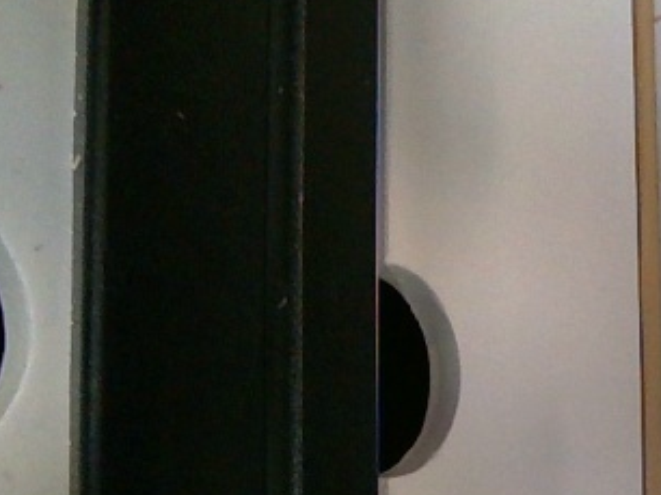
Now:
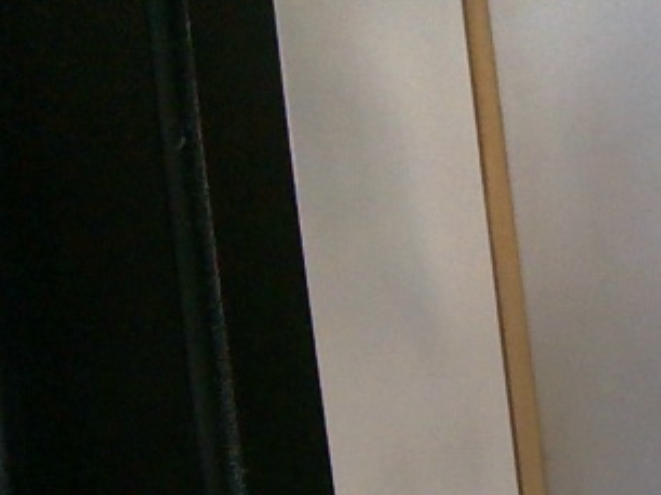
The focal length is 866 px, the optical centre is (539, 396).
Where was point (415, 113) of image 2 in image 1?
[583, 170]
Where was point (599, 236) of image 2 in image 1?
out of view
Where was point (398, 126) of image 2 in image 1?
[567, 182]
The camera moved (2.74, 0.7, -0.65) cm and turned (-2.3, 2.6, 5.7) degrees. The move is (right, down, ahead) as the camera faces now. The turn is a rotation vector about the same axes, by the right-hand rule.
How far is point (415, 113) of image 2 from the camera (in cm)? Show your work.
In image 1: (583, 170)
Lens distortion: small
With the camera's turn undone = (583, 170) rotated by (2.3, -2.6, -5.7) degrees = (519, 131)
Disparity in x = 519 − 415 = 104 px
Pixels from centre = 519 − 539 = -20 px
Depth = (focal length × move right − pixels from centre × move ahead) ÷ disparity = (866 × 2.74 − (-20) × (-0.65)) ÷ 104 = (2372.84 − 13) ÷ 104 = 2359.84 ÷ 104 = 22.7 cm
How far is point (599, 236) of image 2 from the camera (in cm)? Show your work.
In image 1: out of view, so can't triangulate
Estimated depth ≈ 24.2 cm
